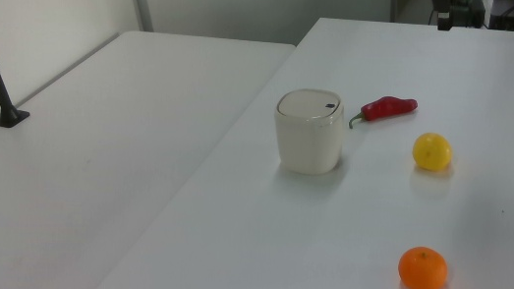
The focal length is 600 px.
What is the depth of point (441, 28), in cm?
104.4
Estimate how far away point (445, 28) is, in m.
1.048
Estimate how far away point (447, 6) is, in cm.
98.9
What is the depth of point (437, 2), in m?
0.986
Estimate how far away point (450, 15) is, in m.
1.029
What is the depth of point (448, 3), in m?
0.988
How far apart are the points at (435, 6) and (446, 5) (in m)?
0.019
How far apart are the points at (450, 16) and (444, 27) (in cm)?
2.0
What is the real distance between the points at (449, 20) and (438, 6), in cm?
4.3
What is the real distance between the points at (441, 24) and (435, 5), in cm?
5.3
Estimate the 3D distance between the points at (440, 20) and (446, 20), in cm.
1.0
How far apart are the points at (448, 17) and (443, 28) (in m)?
0.023
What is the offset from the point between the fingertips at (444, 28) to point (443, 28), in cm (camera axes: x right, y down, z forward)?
-0.4, 0.4, -0.7
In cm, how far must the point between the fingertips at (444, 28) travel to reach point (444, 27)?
1.8
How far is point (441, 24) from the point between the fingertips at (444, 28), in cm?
1.9
